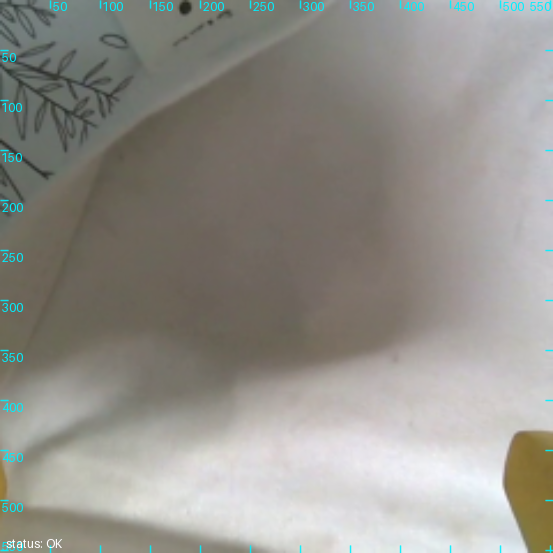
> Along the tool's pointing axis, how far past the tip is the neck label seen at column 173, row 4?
0.041 m ahead.
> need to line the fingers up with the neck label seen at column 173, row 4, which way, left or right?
That's left.
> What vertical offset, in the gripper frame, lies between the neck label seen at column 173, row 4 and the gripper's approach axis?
Nudge it 0.076 m up.
